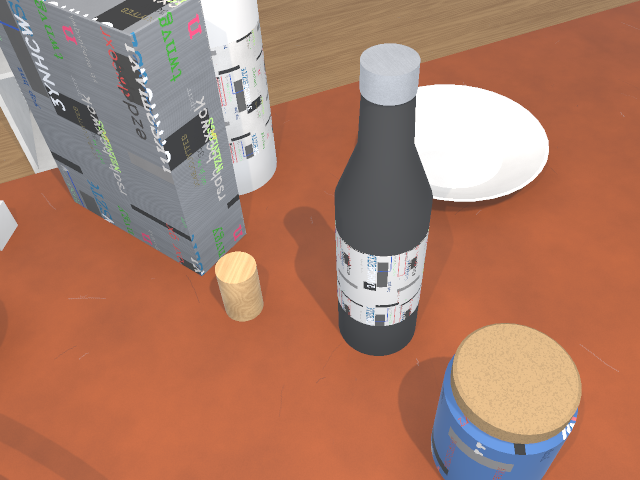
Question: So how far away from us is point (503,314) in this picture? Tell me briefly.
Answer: Relative to the camera, point (503,314) sits at a depth of 47.1 centimetres.

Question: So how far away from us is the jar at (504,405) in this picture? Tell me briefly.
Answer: Relative to the camera, the jar at (504,405) sits at a depth of 31.1 centimetres.

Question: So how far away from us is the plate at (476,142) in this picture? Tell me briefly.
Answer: Relative to the camera, the plate at (476,142) sits at a depth of 60.6 centimetres.

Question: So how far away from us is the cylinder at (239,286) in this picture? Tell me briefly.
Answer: Relative to the camera, the cylinder at (239,286) sits at a depth of 44.4 centimetres.

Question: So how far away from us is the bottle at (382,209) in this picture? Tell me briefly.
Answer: Relative to the camera, the bottle at (382,209) sits at a depth of 34.2 centimetres.

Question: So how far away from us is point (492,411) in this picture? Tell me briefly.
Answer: Relative to the camera, point (492,411) sits at a depth of 30.9 centimetres.

